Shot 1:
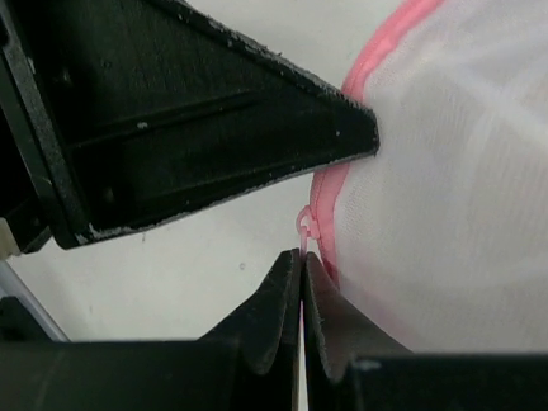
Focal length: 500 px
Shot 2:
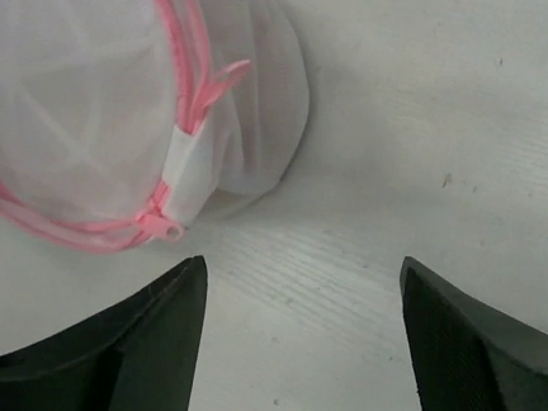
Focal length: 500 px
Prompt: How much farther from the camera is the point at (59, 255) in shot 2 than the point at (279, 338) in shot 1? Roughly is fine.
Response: 31 cm

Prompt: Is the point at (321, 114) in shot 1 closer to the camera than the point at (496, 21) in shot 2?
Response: yes

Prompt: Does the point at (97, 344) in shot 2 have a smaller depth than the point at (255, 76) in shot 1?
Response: yes

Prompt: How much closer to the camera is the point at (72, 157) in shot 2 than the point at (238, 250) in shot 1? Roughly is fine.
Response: 12 cm

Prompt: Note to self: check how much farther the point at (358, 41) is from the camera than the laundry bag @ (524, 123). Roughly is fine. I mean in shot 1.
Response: 7 cm

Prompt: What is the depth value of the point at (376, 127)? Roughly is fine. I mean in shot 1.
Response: 14 cm

